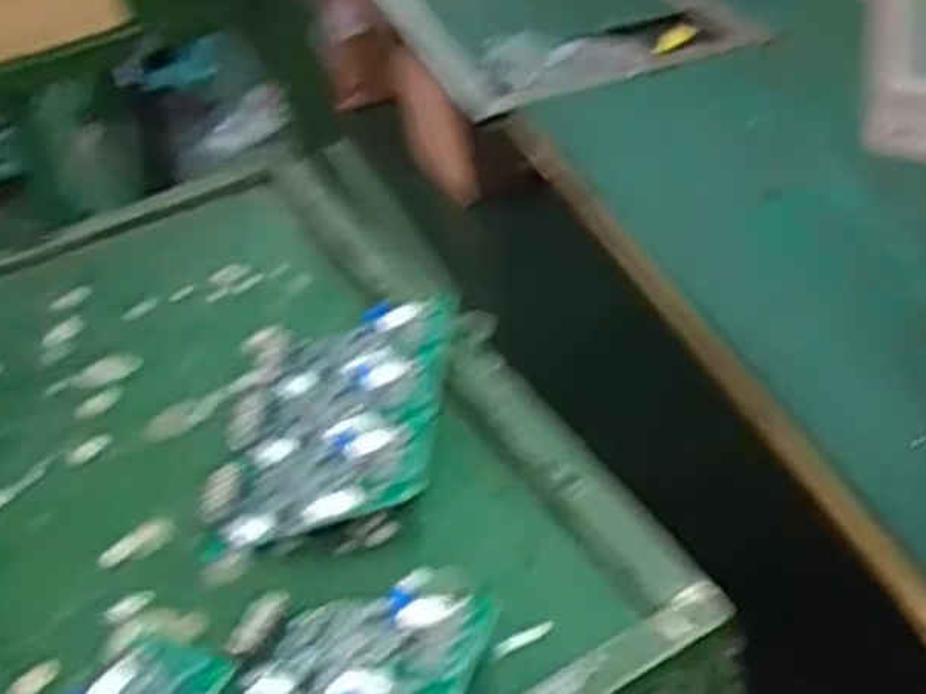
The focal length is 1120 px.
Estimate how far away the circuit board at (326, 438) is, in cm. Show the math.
Edge pixels: (451, 300), (224, 544)
Real size ≈ 16.6 cm
Size in pixels = √((451 - 224)² + (544 - 300)²) = 333 px
Depth = focal length · real size / size in pixels = 1120 · 16.6 / 333 = 55.8 cm
